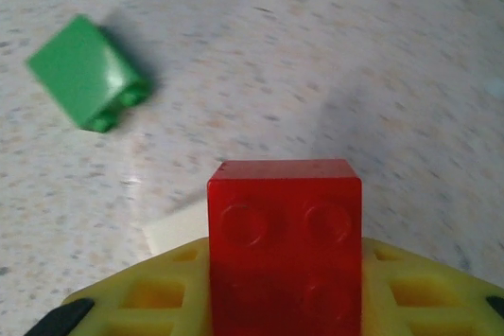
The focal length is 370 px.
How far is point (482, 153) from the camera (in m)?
0.15
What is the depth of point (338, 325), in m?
0.07
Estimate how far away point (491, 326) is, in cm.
5.5
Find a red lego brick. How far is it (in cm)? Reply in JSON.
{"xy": [286, 255], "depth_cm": 7.6}
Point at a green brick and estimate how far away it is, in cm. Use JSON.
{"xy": [84, 72], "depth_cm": 14.9}
